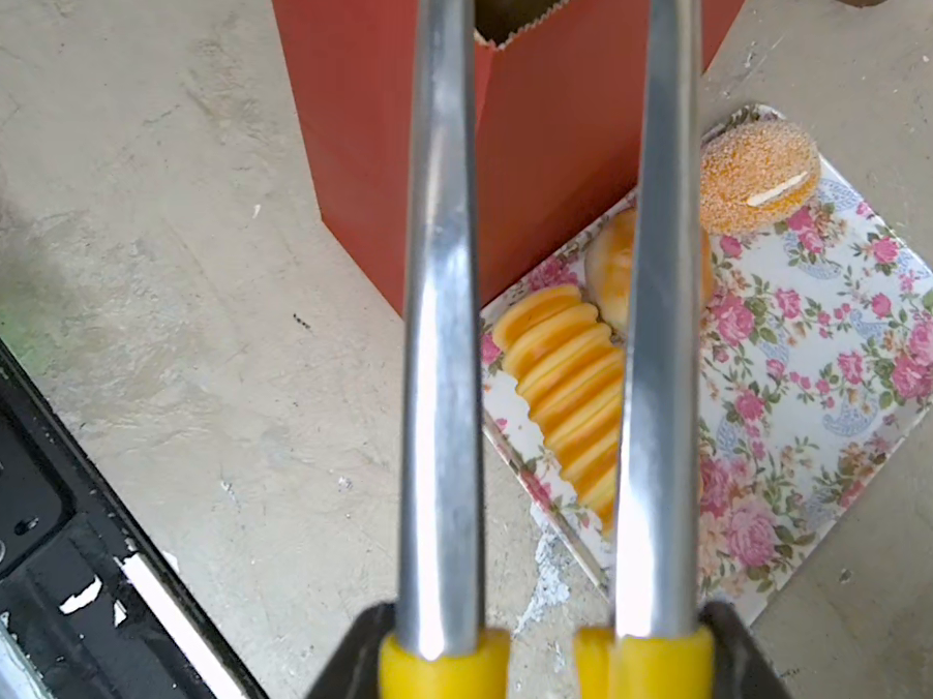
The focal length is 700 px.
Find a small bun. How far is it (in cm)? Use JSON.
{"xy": [760, 163], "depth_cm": 43.2}
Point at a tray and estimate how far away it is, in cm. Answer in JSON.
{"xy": [836, 328], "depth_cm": 45.3}
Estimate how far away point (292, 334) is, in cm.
40.3
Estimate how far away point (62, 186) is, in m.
0.415
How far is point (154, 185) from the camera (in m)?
0.424
